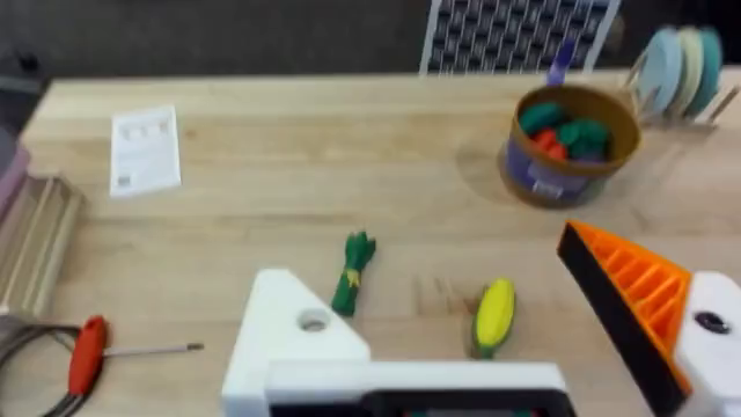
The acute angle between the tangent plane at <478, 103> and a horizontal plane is 0 deg.
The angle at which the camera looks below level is 55 deg.
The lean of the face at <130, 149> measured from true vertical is 88 deg.
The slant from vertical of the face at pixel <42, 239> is 17 deg.
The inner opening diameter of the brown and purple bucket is 136 mm.
